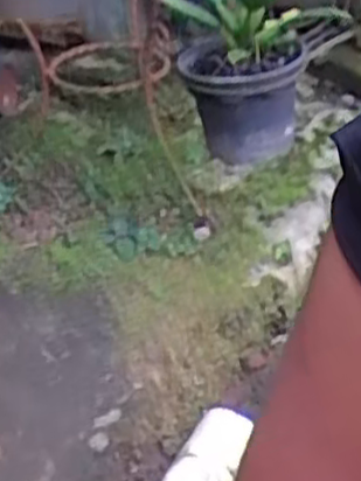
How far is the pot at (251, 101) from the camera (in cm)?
118.8
